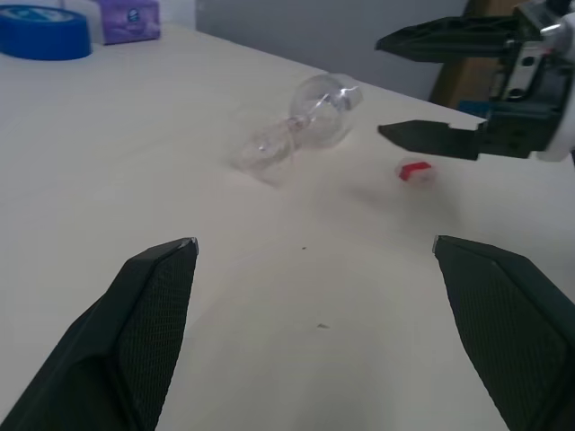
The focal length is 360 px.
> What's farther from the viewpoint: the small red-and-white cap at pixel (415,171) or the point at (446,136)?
the small red-and-white cap at pixel (415,171)
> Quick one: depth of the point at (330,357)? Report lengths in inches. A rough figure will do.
~7in
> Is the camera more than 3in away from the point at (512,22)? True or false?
true
